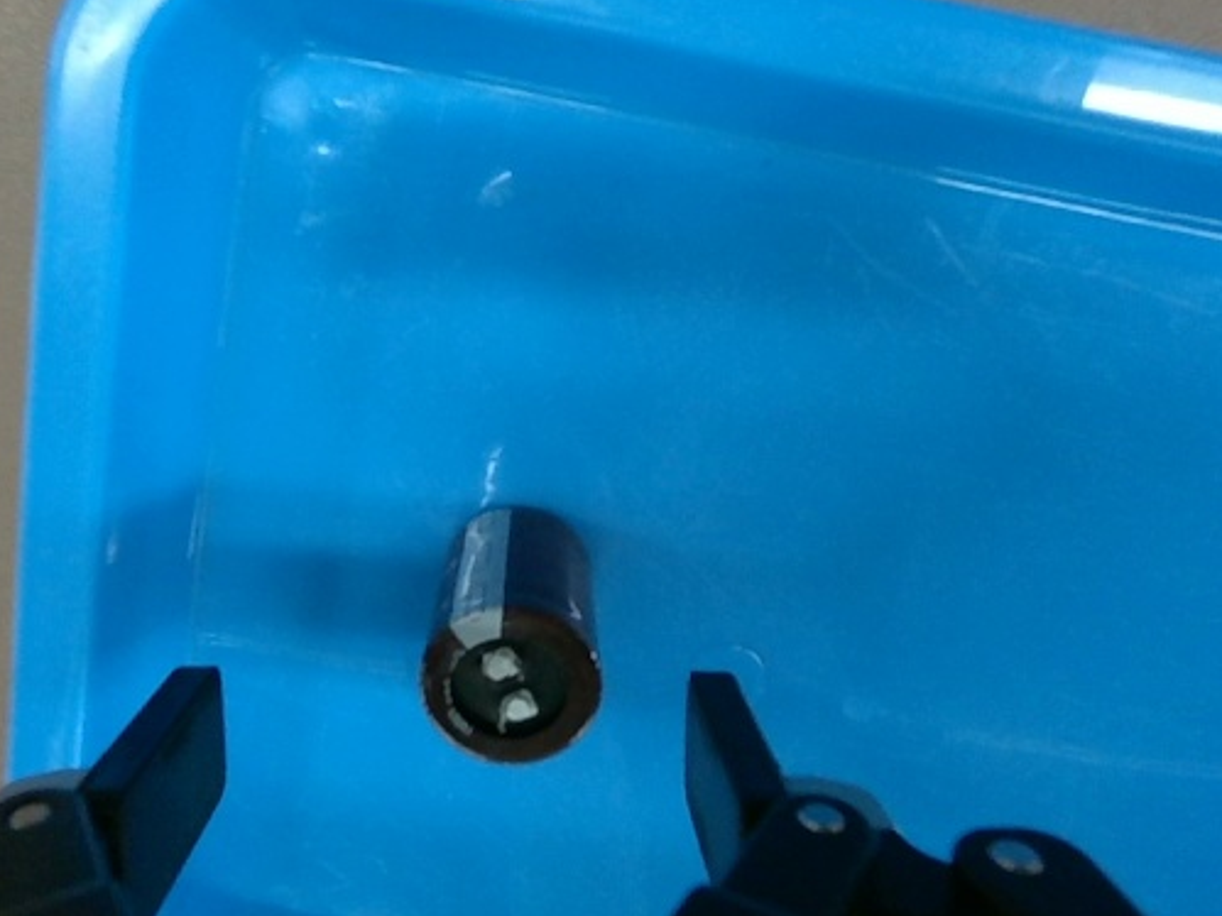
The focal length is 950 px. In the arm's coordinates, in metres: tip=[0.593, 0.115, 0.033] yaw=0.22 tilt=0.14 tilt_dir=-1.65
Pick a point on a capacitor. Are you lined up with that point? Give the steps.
Capacitor: at (513, 674)
Going straight down, the gripper lands at: (452, 739)
Offset right in the image ≈ 0.011 m
Offset up in the image ≈ 0.016 m
Image right, in the arm's axes = (cos(yaw), sin(yaw)) = (cos(0.22), sin(0.22)) = (0.976, 0.218)
Image up, in the arm's axes = (-sin(yaw), cos(yaw)) = (-0.218, 0.976)
Move = offset right × image right + offset up × image up = 0.011 × (0.976, 0.218) + 0.016 × (-0.218, 0.976) = (0.007, 0.018) m
New position = tip + move = (0.593, 0.115) + (0.007, 0.018) = (0.600, 0.133) m
Length of the move = √(0.007² + 0.018²) = 0.019 m
Lined up (within 0.02 m)? 0.019 < 0.02, so yes
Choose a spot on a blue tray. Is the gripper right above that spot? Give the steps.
Blue tray: at (865, 302)
Going straight down, the gripper lands at: (452, 739)
Offset right in the image ≈ 0.077 m
Offset up in the image ≈ 0.071 m
Image right, in the arm's axes = (cos(yaw), sin(yaw)) = (cos(0.22), sin(0.22)) = (0.976, 0.218)
Image up, in the arm's axes = (-sin(yaw), cos(yaw)) = (-0.218, 0.976)
Move = offset right × image right + offset up × image up = 0.077 × (0.976, 0.218) + 0.071 × (-0.218, 0.976) = (0.060, 0.086) m
New position = tip + move = (0.593, 0.115) + (0.060, 0.086) = (0.653, 0.201) m
Length of the move = √(0.060² + 0.086²) = 0.105 m
Lined up (within 0.02 m)? 0.105 ≥ 0.02, so no
